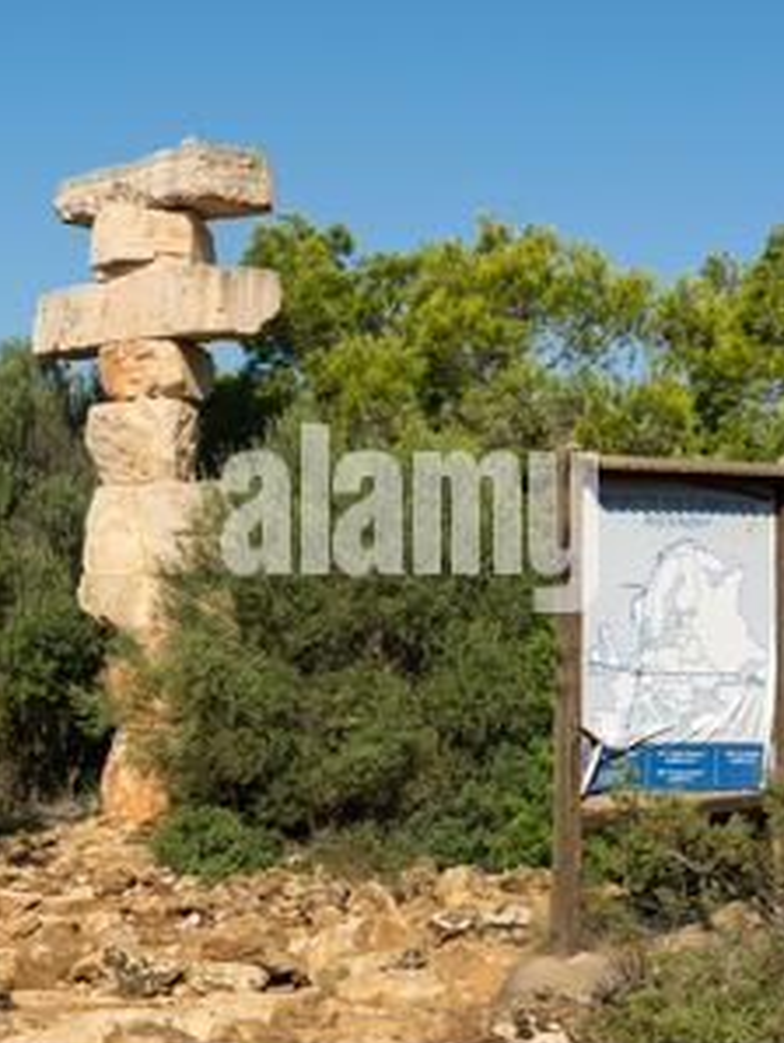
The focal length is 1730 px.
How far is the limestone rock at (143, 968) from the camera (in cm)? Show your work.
Edges: (102, 952), (183, 980)
Physical size ≈ 37.7 cm
Size in the image = √((183 - 102)² + (980 - 952)²) = 86 px
Depth = focal length × physical size / size in the image = 1730 × 37.7 / 86 = 758.4 cm
